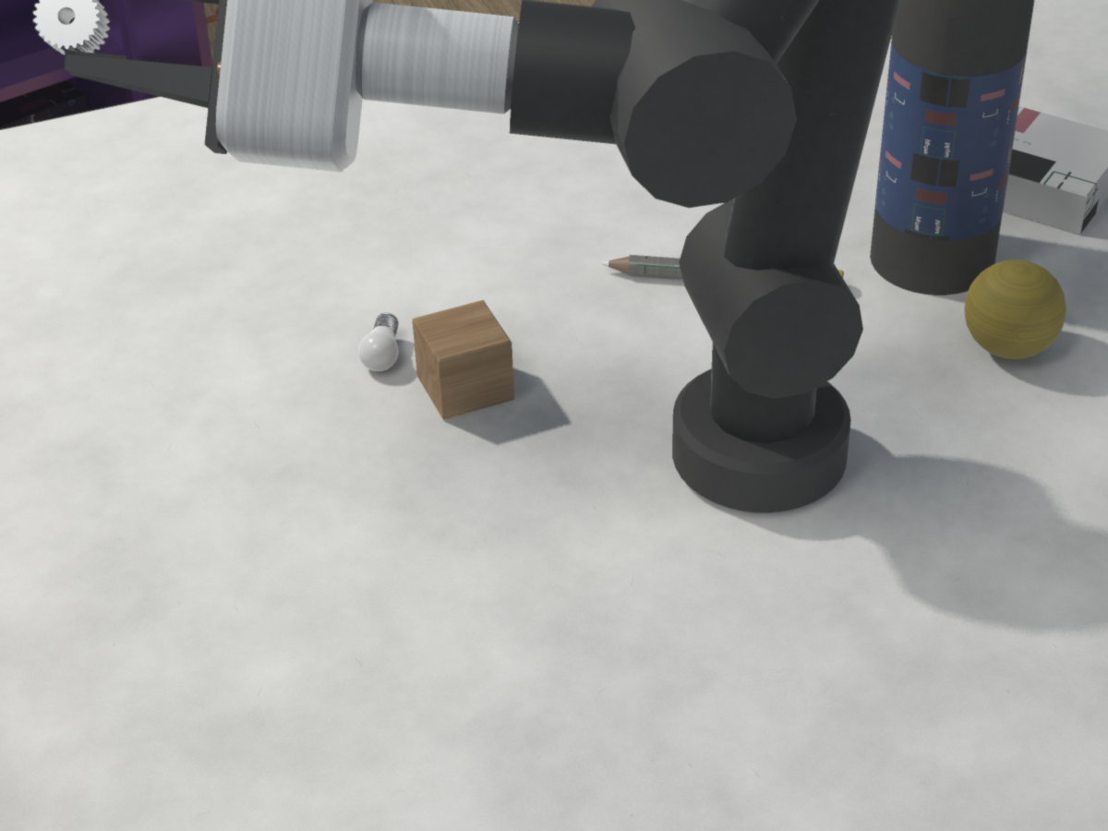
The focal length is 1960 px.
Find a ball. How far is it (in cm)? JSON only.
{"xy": [1015, 309], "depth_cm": 109.2}
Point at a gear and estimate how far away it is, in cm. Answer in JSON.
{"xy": [76, 32], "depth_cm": 80.5}
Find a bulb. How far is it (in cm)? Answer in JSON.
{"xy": [380, 343], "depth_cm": 112.0}
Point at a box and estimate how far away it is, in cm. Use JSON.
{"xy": [1056, 171], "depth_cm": 122.7}
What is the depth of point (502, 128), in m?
1.336
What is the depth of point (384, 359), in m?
1.121
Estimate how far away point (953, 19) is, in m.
1.063
